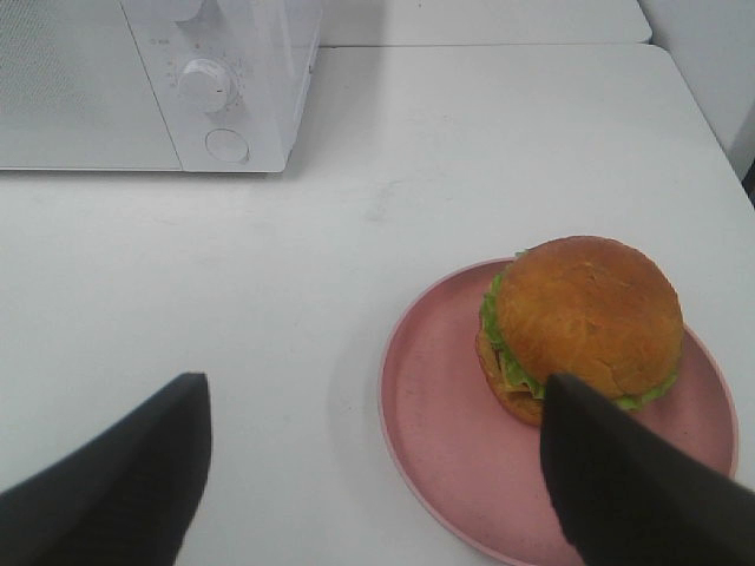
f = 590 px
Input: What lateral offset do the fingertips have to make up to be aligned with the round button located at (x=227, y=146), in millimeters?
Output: 121 to the left
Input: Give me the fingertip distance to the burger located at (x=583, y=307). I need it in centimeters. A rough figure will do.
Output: 22
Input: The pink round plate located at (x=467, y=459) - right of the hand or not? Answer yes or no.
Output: yes
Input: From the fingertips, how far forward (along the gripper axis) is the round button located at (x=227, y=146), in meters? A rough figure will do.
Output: 0.41
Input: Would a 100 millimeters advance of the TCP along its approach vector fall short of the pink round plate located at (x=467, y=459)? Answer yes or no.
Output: yes
